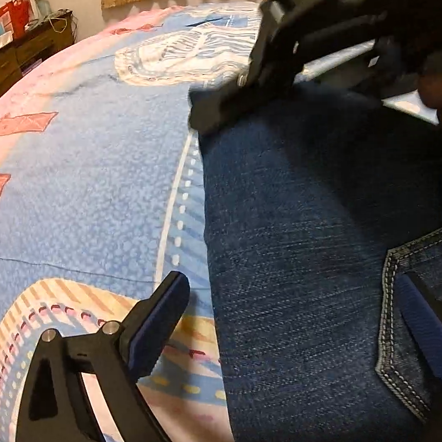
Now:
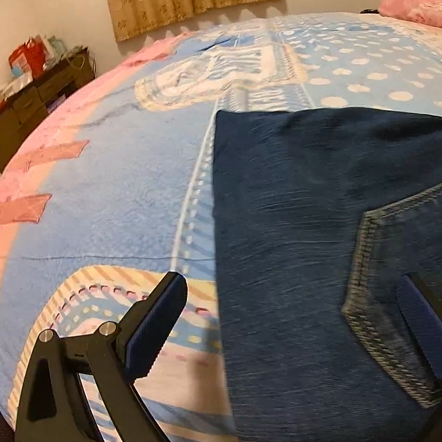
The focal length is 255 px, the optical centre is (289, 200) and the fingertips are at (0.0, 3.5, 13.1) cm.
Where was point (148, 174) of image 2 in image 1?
[122, 164]
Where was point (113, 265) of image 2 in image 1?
[78, 281]
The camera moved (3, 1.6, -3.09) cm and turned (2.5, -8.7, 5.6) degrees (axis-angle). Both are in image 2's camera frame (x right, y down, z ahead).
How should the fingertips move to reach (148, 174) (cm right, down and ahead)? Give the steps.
Match in image 1: (122, 164)
Lens distortion: too large to triangulate
Depth: about 21.9 cm
Right of the camera: about -13.7 cm
Down from the camera: about -2.5 cm
Offset = (right, down, depth) - fingertips = (-13.7, -2.5, 21.9) - (0.0, 3.5, 13.1) = (-13.7, -6.0, 8.8) cm
Would the fingertips close on that exact spot? no
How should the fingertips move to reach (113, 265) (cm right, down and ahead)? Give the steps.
Match in image 1: (78, 281)
Lens distortion: too large to triangulate
Depth: about 15.1 cm
Right of the camera: about -13.1 cm
Down from the camera: about 4.8 cm
Offset = (right, down, depth) - fingertips = (-13.1, 4.8, 15.1) - (0.0, 3.5, 13.1) = (-13.1, 1.3, 2.0) cm
Would the fingertips close on that exact spot? no
